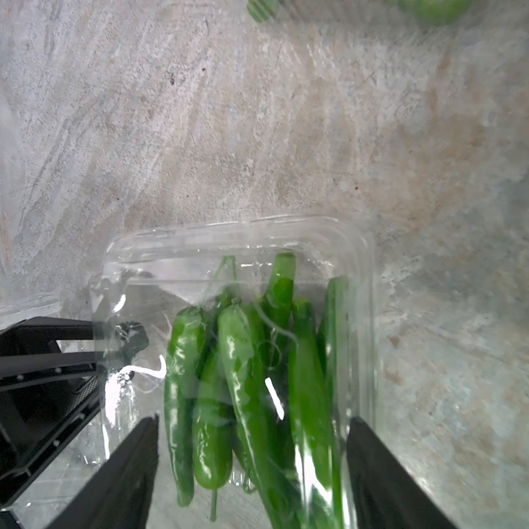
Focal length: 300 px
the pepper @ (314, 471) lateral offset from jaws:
2 centimeters to the right.
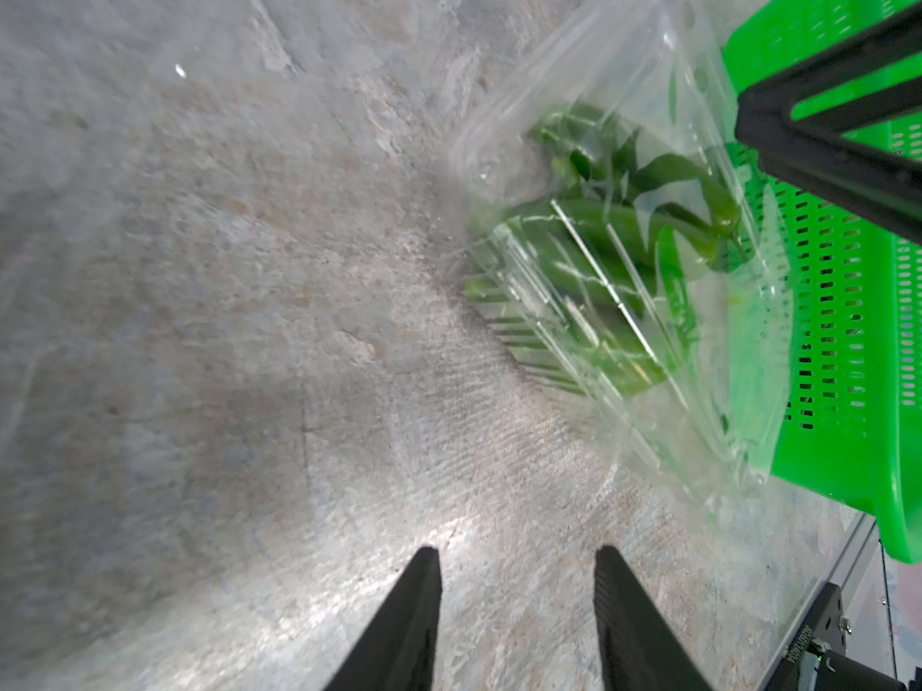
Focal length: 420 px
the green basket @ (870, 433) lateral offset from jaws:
18 centimeters to the right.
